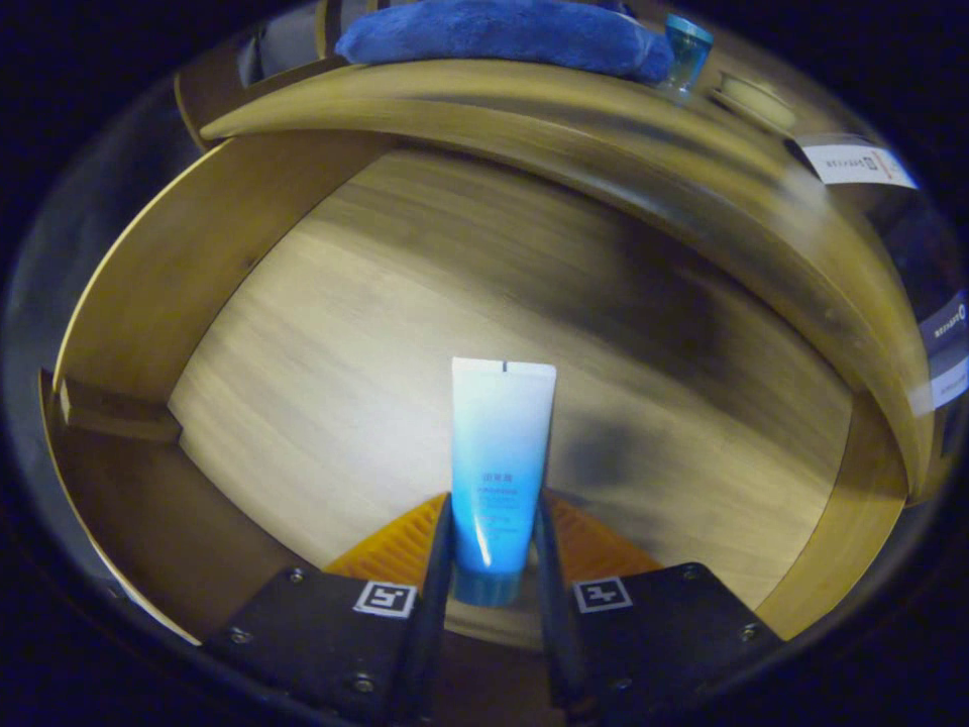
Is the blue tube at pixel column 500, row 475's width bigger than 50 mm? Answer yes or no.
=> no
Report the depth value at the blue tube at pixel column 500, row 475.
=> 0.116 m
